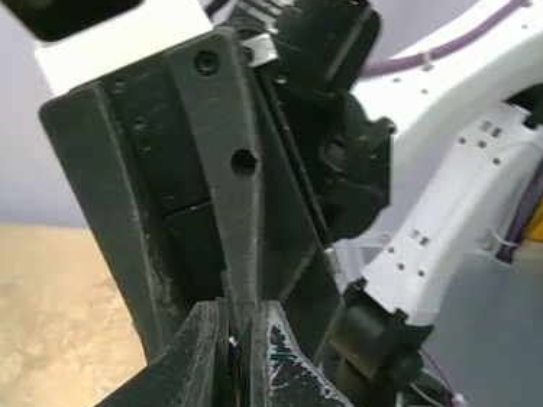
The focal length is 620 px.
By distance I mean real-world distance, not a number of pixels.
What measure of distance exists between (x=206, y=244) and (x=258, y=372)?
9.7 cm

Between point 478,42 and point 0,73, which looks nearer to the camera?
point 478,42

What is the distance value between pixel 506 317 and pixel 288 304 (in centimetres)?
64.8

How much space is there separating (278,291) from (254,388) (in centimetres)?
9.9

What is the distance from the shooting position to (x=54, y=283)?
0.715m

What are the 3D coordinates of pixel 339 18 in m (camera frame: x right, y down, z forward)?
(0.029, -0.079, 0.266)

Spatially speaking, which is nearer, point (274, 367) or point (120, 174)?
point (274, 367)

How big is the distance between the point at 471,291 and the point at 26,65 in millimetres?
608

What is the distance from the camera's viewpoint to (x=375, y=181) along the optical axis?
0.324m

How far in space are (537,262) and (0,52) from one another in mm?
749

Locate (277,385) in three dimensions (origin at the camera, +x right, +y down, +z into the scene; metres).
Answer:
(0.001, 0.027, 0.092)

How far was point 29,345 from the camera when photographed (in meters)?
0.637

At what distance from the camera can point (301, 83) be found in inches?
10.72

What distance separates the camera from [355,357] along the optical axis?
53.7 cm

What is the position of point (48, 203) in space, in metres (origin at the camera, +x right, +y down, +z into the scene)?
(-0.292, 0.000, 0.814)

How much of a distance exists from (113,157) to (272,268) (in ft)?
0.195

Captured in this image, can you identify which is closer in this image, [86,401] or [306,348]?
[306,348]

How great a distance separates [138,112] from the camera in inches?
7.64

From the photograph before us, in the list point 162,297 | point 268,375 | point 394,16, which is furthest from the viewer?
point 394,16

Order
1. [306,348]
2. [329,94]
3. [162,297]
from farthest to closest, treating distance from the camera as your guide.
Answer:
[329,94] → [306,348] → [162,297]

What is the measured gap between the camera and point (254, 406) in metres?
0.087

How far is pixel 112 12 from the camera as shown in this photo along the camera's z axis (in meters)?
0.203

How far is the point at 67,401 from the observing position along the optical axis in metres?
0.590
